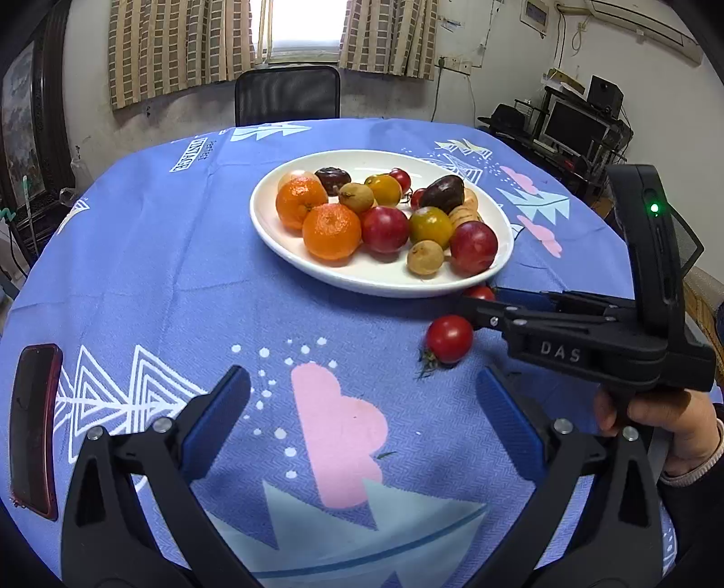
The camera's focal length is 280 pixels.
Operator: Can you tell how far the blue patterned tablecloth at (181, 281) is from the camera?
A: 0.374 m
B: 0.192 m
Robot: B
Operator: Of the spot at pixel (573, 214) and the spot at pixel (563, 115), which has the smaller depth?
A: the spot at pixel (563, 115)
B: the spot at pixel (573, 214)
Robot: B
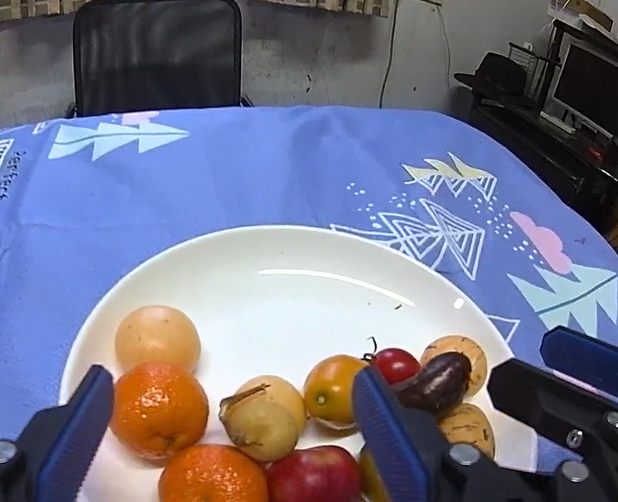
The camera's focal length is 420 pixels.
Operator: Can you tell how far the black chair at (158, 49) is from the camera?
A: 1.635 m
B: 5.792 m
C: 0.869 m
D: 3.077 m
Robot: C
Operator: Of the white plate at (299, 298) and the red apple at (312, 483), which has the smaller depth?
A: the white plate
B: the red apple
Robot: B
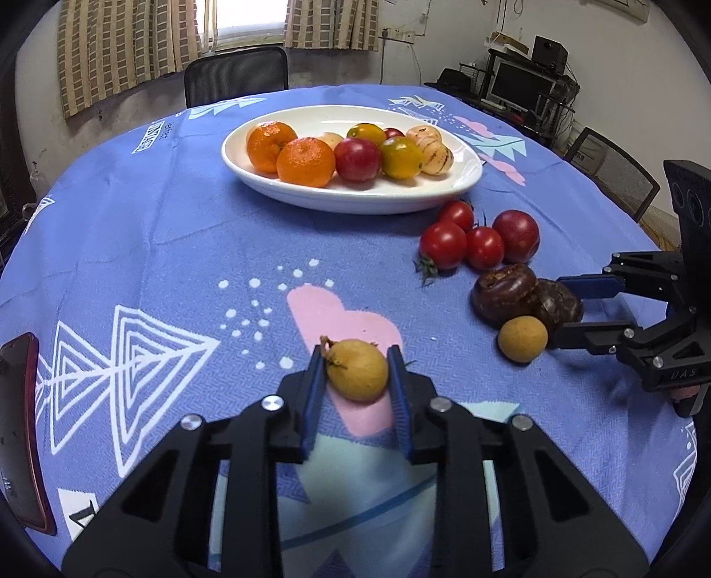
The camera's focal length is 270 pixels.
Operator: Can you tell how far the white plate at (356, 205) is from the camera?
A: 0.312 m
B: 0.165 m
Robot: B
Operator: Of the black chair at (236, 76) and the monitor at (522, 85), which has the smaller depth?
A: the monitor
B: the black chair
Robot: B
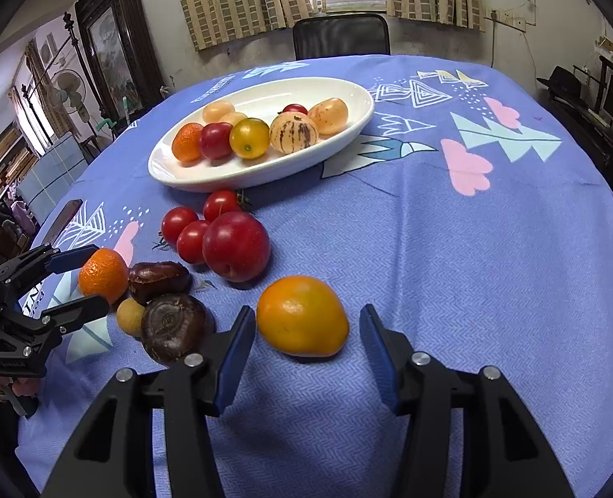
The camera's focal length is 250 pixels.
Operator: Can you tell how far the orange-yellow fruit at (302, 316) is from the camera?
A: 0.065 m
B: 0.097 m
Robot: B
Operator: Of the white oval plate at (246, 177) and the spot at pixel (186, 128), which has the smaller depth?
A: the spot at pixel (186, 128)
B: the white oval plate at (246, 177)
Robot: B
